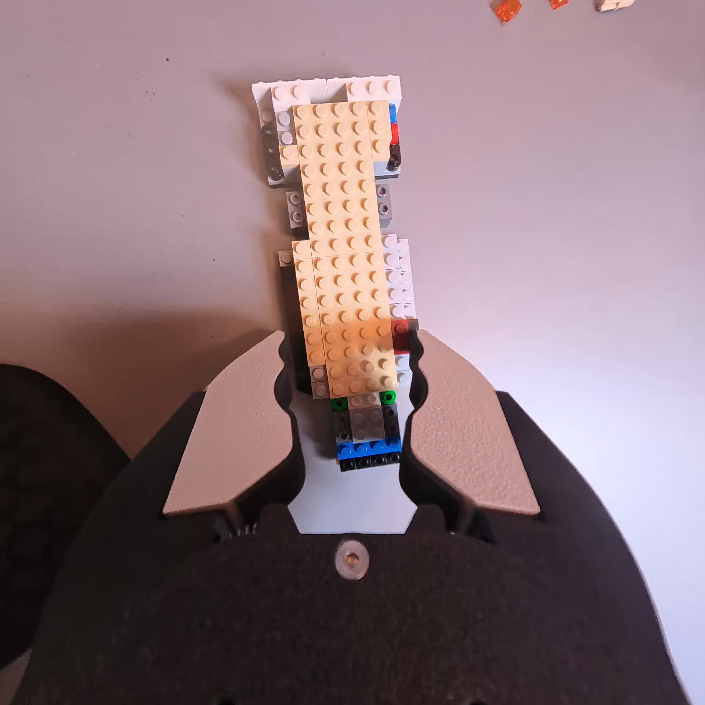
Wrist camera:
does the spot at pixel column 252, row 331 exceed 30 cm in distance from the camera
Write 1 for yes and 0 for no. 0
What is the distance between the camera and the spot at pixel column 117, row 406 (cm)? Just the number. 14.9
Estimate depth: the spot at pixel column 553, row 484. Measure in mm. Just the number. 65
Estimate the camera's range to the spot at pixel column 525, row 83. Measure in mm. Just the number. 153
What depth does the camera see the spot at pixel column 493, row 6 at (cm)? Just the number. 14.9
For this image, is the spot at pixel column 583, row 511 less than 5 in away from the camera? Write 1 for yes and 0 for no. 1
